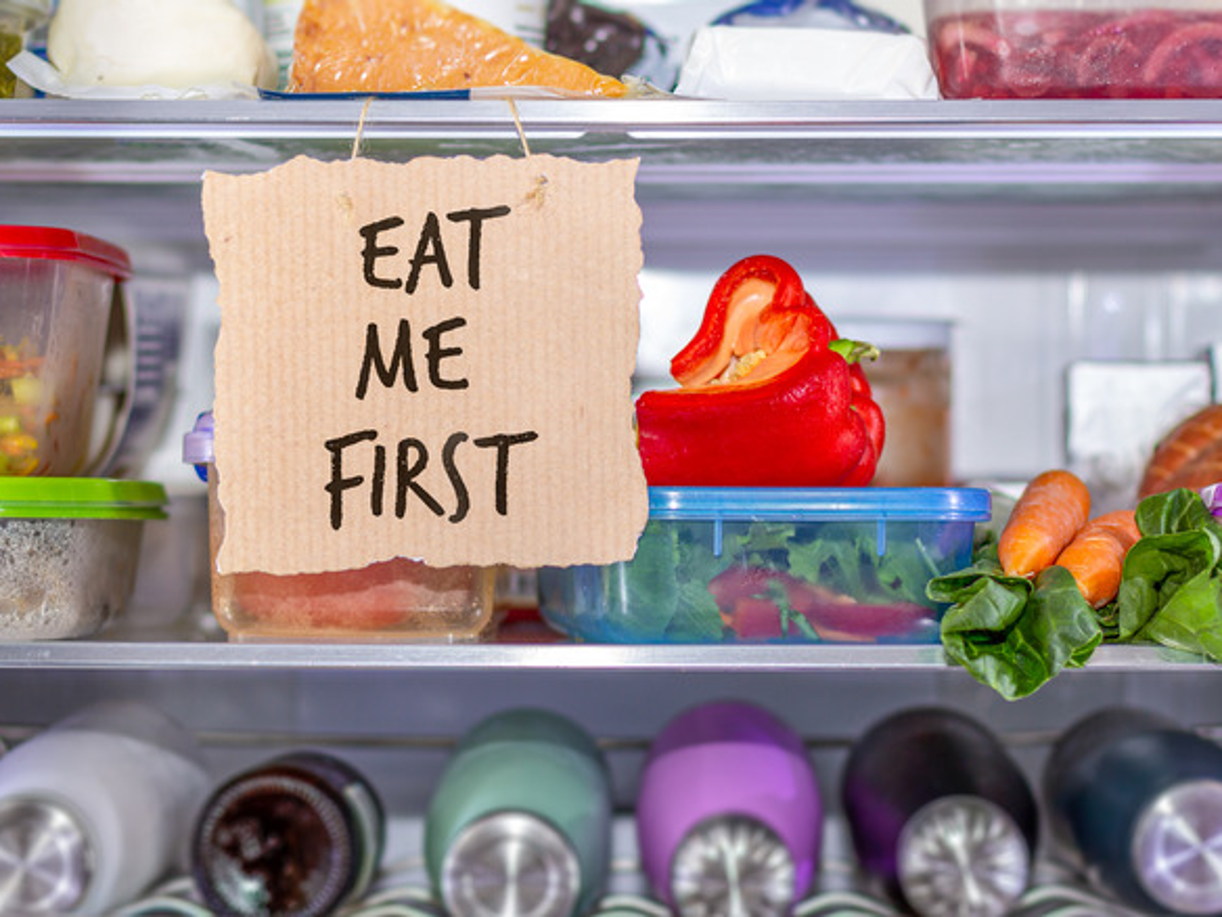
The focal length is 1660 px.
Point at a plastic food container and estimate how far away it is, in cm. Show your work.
Pixel: (773, 568)
Edges: (542, 597), (986, 518)
Span in pixels = sqrt((986 - 542)^2 + (597 - 518)^2) = 451 px
Actual span: about 17.8 cm
Depth = focal length * actual span / span in pixels = 1660 * 17.8 / 451 = 65.5 cm
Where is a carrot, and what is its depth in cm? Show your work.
Pixel: (1043, 522)
Edges: (1007, 574), (1074, 476)
Span in pixels = sqrt((1074 - 1007)^2 + (574 - 476)^2) = 119 px
Actual span: about 4.8 cm
Depth = focal length * actual span / span in pixels = 1660 * 4.8 / 119 = 67.0 cm
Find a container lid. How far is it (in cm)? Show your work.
Pixel: (817, 505)
Edges: (649, 501), (988, 505)
Span in pixels = sqrt((988 - 649)^2 + (505 - 501)^2) = 339 px
Actual span: about 13.3 cm
Depth = focal length * actual span / span in pixels = 1660 * 13.3 / 339 = 65.1 cm
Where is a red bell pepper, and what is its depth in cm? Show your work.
Pixel: (762, 394)
Edges: (641, 455), (867, 346)
Span in pixels = sqrt((867 - 641)^2 + (455 - 346)^2) = 251 px
Actual span: about 10.1 cm
Depth = focal length * actual span / span in pixels = 1660 * 10.1 / 251 = 66.8 cm
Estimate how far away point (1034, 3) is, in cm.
66.7
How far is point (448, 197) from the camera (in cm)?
63.0
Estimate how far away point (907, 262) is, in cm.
85.0
